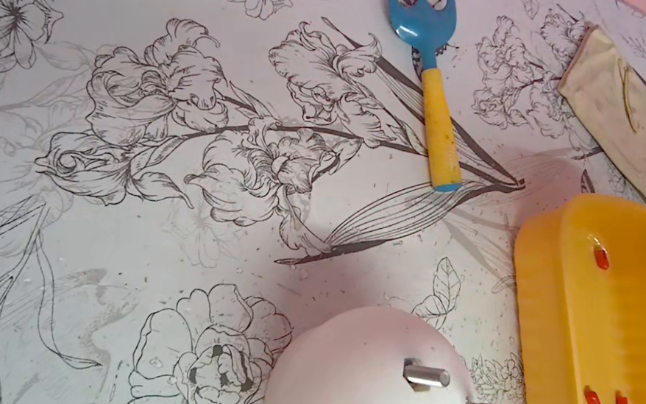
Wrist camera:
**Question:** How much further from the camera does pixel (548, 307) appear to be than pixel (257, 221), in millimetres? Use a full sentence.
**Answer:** Compared with pixel (257, 221), pixel (548, 307) is farther from the lens by 55 millimetres.

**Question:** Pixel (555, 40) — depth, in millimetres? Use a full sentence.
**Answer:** Looking through the camera, pixel (555, 40) is about 554 millimetres away.

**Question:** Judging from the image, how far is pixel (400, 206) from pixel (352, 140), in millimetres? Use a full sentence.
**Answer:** A straight line from pixel (400, 206) to pixel (352, 140) would be 65 millimetres long.

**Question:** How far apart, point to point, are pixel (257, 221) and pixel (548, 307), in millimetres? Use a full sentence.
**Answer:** distance from pixel (257, 221) to pixel (548, 307) is roughly 249 millimetres

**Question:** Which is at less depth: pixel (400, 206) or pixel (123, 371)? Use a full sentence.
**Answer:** In the depth comparison of pixel (400, 206) and pixel (123, 371), the closer one is pixel (123, 371).

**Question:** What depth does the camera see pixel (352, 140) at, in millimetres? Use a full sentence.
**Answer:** The photo places pixel (352, 140) at a depth of 400 millimetres.

